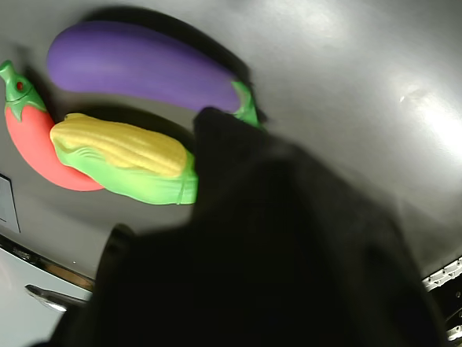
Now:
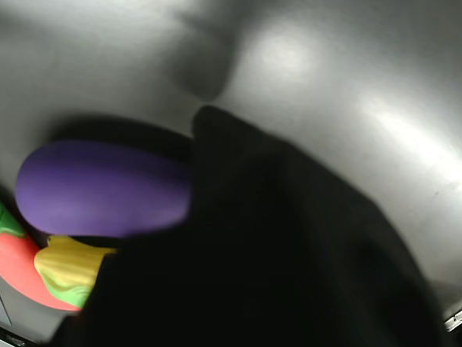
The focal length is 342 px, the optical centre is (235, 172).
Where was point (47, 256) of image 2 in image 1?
[62, 125]
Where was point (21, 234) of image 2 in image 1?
[43, 109]
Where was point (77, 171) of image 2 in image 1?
[97, 36]
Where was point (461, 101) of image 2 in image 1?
[414, 10]
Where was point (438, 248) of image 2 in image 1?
[415, 166]
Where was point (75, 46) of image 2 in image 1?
out of view
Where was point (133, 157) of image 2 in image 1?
[140, 29]
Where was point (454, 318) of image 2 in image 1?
[443, 270]
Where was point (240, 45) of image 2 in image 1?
out of view
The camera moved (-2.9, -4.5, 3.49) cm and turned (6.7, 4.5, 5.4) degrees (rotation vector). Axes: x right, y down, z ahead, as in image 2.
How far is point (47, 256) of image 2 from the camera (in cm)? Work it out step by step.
Match in image 1: (62, 125)
Lens distortion: too large to triangulate
Estimated depth ~ 16.7 cm
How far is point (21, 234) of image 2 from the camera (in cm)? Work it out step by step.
Match in image 1: (43, 109)
Lens distortion: too large to triangulate
Estimated depth ~ 16.7 cm
